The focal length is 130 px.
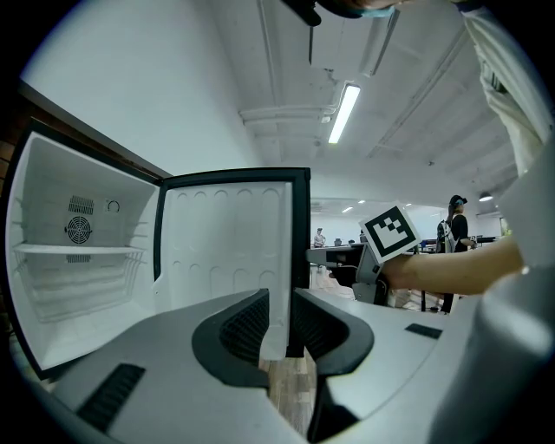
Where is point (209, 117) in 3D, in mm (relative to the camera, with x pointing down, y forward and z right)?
(-972, 911, -632)

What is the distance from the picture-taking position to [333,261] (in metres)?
0.207

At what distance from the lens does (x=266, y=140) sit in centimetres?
242.0

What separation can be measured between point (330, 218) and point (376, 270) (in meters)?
4.348

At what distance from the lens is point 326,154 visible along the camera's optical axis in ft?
9.902

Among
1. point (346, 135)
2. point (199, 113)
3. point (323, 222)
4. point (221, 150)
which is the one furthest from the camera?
point (323, 222)

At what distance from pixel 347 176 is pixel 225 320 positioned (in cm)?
366.1

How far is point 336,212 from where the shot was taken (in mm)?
4181

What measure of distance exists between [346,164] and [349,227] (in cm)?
208.1

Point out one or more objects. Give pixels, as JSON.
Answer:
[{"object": "fridge door", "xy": [225, 252]}]

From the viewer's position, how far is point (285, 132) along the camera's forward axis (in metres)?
2.194

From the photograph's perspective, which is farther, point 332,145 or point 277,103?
point 332,145

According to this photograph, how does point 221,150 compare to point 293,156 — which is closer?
point 221,150

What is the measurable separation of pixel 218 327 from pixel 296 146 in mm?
3143

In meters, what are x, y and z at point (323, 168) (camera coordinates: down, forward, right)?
(-1.399, 3.054, 1.105)

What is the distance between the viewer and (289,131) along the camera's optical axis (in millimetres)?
2173

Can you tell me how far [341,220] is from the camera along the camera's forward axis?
4116 mm

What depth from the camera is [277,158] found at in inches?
120.46
